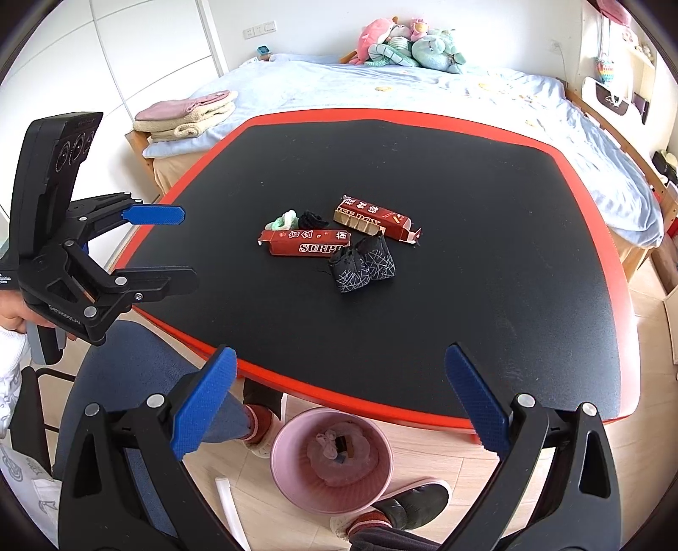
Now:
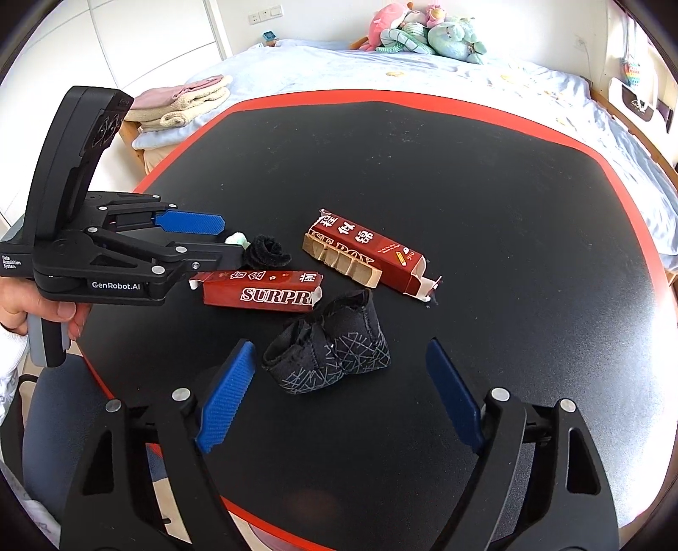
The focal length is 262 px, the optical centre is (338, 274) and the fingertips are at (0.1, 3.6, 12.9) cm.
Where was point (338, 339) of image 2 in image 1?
[367, 254]
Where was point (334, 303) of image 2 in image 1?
[362, 239]
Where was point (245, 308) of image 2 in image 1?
[303, 256]
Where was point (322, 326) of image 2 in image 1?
[357, 250]
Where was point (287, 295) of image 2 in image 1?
[329, 247]
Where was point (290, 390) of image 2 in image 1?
[342, 284]
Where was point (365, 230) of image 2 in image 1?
[373, 205]
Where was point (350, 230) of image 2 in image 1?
[364, 206]
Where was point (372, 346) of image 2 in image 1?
[385, 258]
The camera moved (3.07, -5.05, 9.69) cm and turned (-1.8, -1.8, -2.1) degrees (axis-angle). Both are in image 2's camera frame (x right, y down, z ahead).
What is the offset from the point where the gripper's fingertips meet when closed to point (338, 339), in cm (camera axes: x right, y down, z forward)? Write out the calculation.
In image 1: (367, 254)
Lens distortion: small
Corrected for the turn = (367, 254) rotated by (1.8, 1.8, 2.1) degrees = (376, 247)
Disparity in y = 247 − 339 = -92 px
Pixels from centre = 247 − 274 = -27 px
Depth = (focal length × move down − pixels from centre × move ahead) / disparity = (262 × (-5.05) − (-27) × 9.69) / (-92) = (-1323.1 − (-261.63)) / (-92) = -1061.47 / (-92) = 11.5 cm
Right of the camera = (x − centre x) × depth / focal length = (338 − 338) × 11.5 / 262 = 0.0 cm
Down from the camera = (y − centre y) × depth / focal length = (339 − 274) × 11.5 / 262 = 2.9 cm
Offset = (right, down, depth) − fingertips = (0.0, 2.9, 11.5) − (0.1, 3.6, 12.9) = (-0.1, -0.7, -1.4) cm
Would the fingertips close on that exact spot? maybe
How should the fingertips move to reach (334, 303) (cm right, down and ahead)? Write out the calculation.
In image 1: (362, 239)
Lens distortion: small
Corrected for the turn = (362, 239) rotated by (1.8, 1.8, 2.1) degrees = (372, 232)
Disparity in y = 232 − 303 = -71 px
Pixels from centre = 232 − 274 = -42 px
Depth = (focal length × move down − pixels from centre × move ahead) / disparity = (262 × (-5.05) − (-42) × 9.69) / (-71) = (-1323.1 − (-406.98)) / (-71) = -916.12 / (-71) = 12.9 cm
Right of the camera = (x − centre x) × depth / focal length = (334 − 338) × 12.9 / 262 = -0.2 cm
Down from the camera = (y − centre y) × depth / focal length = (303 − 274) × 12.9 / 262 = 1.4 cm
Offset = (right, down, depth) − fingertips = (-0.2, 1.4, 12.9) − (0.1, 3.6, 12.9) = (-0.3, -2.2, 0.0) cm
Would the fingertips close on that exact spot? no
